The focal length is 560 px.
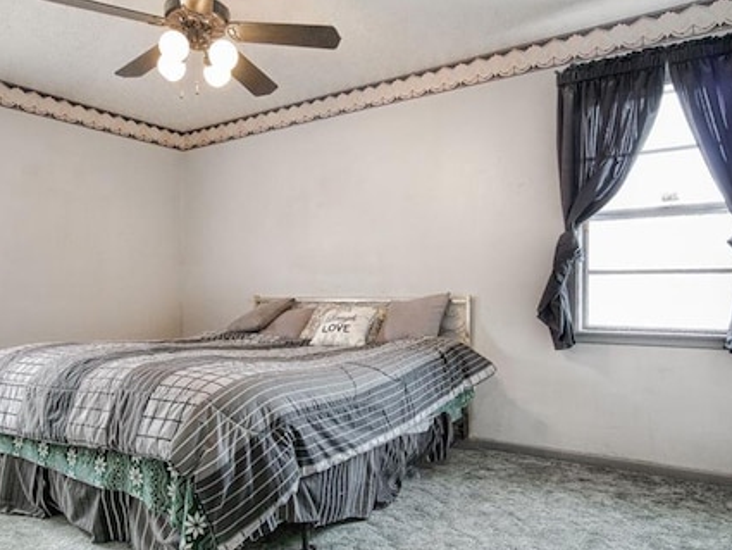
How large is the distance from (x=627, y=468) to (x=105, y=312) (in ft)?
13.4

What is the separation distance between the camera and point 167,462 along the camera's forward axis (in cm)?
189

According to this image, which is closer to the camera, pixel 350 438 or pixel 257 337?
pixel 350 438

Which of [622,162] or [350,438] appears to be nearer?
[350,438]

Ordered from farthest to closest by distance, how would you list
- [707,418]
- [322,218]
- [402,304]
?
[322,218]
[402,304]
[707,418]

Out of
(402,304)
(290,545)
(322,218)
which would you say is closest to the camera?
(290,545)

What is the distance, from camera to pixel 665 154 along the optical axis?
3337 millimetres

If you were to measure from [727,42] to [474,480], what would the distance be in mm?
2628

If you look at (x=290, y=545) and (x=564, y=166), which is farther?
(x=564, y=166)

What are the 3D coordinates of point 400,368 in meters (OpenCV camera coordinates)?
(0.17, 0.47, 2.80)

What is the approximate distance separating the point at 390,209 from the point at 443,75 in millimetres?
980

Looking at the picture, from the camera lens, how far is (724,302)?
3.13 metres

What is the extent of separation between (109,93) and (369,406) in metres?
3.41

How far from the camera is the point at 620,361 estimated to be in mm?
3325

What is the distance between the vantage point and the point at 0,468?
99.0 inches

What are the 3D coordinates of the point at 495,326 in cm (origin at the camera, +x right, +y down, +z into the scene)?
(84, 35, 373)

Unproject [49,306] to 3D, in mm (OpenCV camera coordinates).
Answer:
(-2486, 245, 4294)

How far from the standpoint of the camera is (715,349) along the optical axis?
3073mm

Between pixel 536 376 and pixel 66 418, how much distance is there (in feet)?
8.75

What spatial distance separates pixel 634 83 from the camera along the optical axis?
10.8 feet

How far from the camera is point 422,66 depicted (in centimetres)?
401

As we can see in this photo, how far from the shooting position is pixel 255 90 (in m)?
3.08

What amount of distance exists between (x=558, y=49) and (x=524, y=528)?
2784 mm
